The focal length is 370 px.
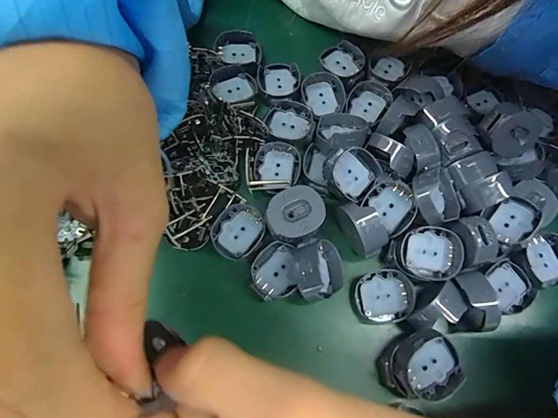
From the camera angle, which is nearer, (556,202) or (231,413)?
(231,413)

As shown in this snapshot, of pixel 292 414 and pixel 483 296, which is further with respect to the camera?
pixel 483 296

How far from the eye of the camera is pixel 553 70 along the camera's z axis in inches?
6.66

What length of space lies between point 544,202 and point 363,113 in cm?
10.7

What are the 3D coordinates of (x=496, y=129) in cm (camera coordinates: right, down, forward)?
(11.0, -4.0, 17.9)

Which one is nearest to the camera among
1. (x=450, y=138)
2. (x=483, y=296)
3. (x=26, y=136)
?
(x=26, y=136)

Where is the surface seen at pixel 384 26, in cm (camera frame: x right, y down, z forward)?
(5.6, -9.7, 19.1)

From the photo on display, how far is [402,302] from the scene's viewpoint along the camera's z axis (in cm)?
17.9

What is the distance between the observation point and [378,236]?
0.180m

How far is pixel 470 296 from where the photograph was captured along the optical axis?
162 mm

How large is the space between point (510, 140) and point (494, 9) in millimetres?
77

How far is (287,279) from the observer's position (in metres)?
0.185

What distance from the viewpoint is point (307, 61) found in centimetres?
23.2

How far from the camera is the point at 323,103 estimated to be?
0.214m

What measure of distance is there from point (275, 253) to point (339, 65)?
0.398 feet

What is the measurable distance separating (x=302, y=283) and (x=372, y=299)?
0.039 meters

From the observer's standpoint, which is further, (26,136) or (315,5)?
(315,5)

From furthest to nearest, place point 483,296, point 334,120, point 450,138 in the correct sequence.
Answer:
point 334,120, point 450,138, point 483,296

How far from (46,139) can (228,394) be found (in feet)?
0.234

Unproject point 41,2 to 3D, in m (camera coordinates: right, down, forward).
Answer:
(-0.064, -0.056, 0.103)

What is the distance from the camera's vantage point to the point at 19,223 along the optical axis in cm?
7.2

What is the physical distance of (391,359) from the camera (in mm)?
166
